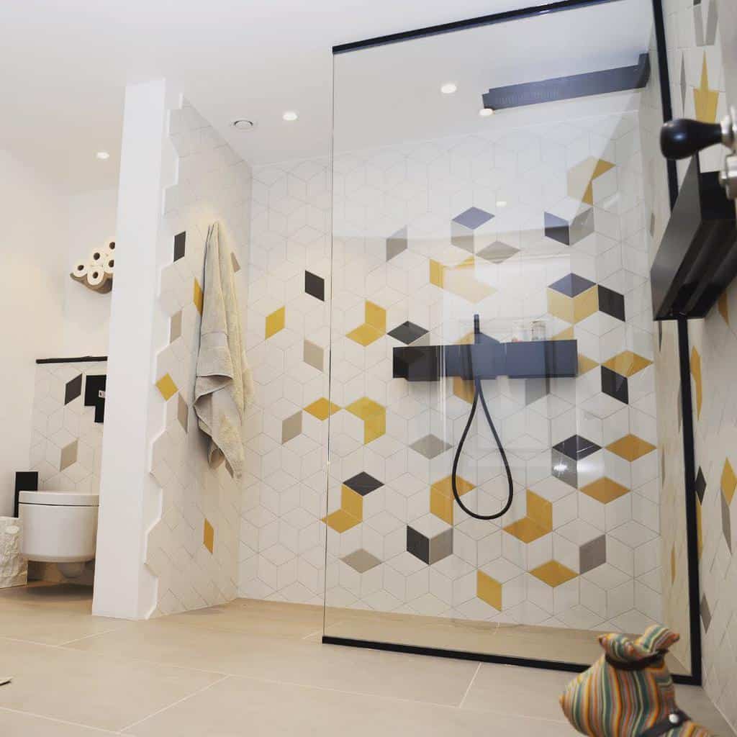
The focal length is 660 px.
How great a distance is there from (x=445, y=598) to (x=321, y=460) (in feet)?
4.01

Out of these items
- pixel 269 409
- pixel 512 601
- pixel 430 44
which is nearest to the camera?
pixel 512 601

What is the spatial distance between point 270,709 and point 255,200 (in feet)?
8.45

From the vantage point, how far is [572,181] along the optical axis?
211 cm

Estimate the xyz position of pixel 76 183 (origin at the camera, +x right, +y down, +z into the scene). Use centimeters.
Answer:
(-171, -108, 385)

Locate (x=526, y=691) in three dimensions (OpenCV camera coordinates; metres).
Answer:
(0.43, 0.88, 1.80)

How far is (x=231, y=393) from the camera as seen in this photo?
291 cm

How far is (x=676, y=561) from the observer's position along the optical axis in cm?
191

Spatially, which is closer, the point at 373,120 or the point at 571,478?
the point at 571,478

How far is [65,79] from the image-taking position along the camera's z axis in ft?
9.26

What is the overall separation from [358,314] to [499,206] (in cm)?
60

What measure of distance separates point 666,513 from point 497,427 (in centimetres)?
55

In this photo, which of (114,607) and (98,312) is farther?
(98,312)

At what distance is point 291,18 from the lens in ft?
7.94

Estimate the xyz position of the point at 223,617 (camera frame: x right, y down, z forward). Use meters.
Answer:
(-0.60, 1.02, 2.71)

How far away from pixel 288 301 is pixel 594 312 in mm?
1723

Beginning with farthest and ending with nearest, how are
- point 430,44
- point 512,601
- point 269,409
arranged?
1. point 269,409
2. point 430,44
3. point 512,601

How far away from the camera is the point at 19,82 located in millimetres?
2855

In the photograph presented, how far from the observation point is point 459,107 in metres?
2.25

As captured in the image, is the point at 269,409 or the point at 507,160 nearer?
the point at 507,160

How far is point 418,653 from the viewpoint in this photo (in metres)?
2.15

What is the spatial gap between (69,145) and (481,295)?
247 centimetres

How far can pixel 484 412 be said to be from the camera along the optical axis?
2.12 metres
